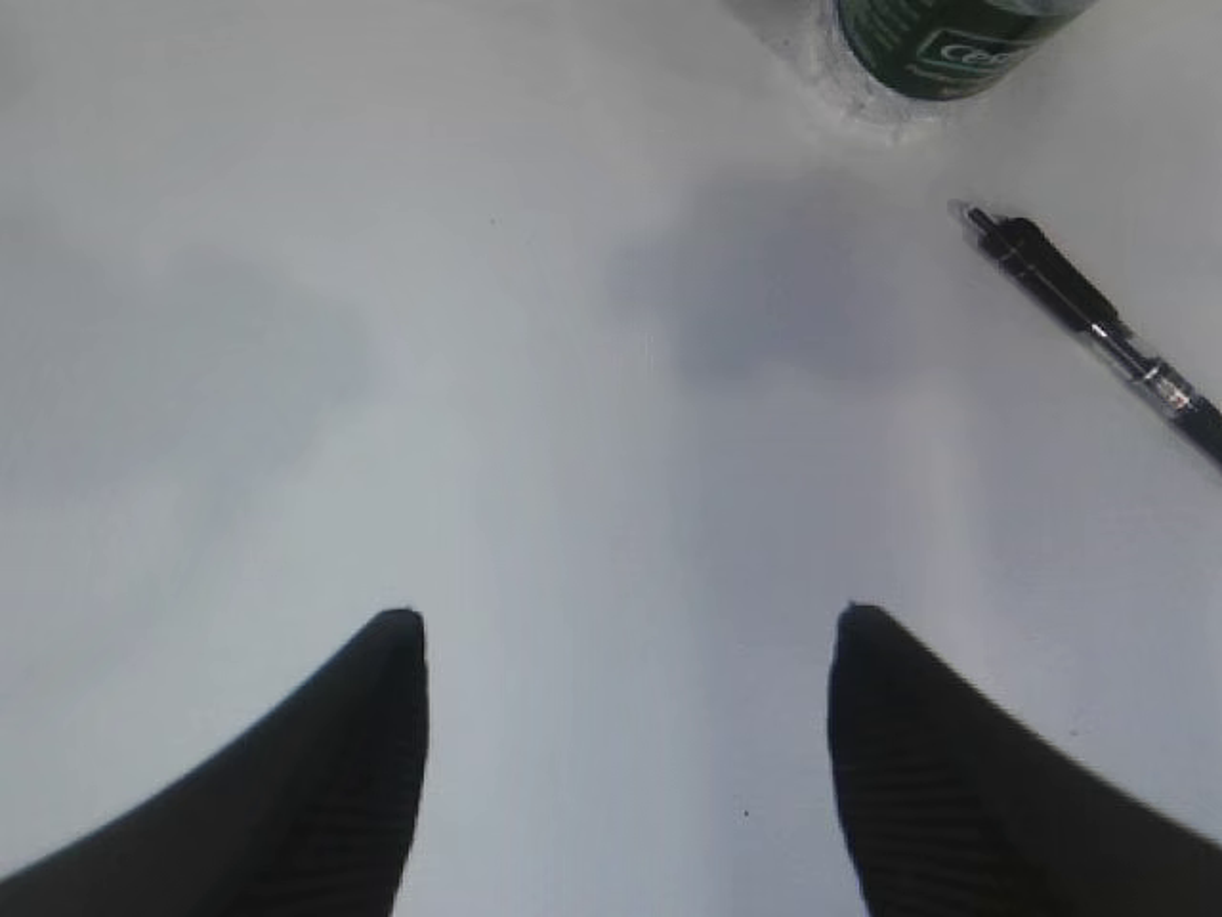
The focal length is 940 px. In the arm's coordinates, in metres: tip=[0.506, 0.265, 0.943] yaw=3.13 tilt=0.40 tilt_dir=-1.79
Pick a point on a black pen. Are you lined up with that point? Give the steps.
Black pen: at (1012, 239)
Where the gripper would land: (571, 545)
Gap right in the image ≈ 0.137 m
Gap up in the image ≈ 0.097 m
Image right, in the arm's axes = (cos(yaw), sin(yaw)) = (cos(3.13), sin(3.13)) = (-1.000, 0.012)
Image up, in the arm's axes = (-sin(yaw), cos(yaw)) = (-0.012, -1.000)
Move = gap right × image right + gap up × image up = 0.137 × (-1.000, 0.012) + 0.097 × (-0.012, -1.000) = (-0.138, -0.095) m
New position = tip + move = (0.506, 0.265) + (-0.138, -0.095) = (0.368, 0.170) m
Distance to move = √((-0.138)² + (-0.095)²) = 0.168 m
Lined up (within 0.02 m)? 0.168 ≥ 0.02, so no
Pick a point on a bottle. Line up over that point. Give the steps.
Bottle: at (930, 48)
Where the gripper would land: (571, 545)
Gap right in the image ≈ 0.094 m
Gap up in the image ≈ 0.139 m
Image right, in the arm's axes = (cos(yaw), sin(yaw)) = (cos(3.13), sin(3.13)) = (-1.000, 0.012)
Image up, in the arm's axes = (-sin(yaw), cos(yaw)) = (-0.012, -1.000)
Move = gap right × image right + gap up × image up = 0.094 × (-1.000, 0.012) + 0.139 × (-0.012, -1.000) = (-0.096, -0.138) m
New position = tip + move = (0.506, 0.265) + (-0.096, -0.138) = (0.410, 0.127) m
Distance to move = √((-0.096)² + (-0.138)²) = 0.168 m
Lined up before moving (within 0.02 m)? 0.168 ≥ 0.02, so no
